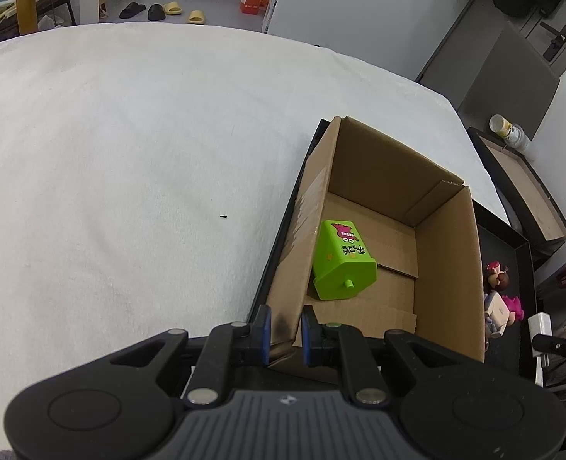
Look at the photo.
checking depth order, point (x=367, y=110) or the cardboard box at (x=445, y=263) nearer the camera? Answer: the cardboard box at (x=445, y=263)
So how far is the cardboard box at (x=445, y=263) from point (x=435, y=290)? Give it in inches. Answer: 1.0 in
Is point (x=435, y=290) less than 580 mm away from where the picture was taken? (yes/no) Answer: yes
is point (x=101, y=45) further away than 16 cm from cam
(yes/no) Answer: yes
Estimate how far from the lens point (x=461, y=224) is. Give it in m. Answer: 0.236 m
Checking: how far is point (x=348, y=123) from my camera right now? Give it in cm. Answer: 23.3 cm
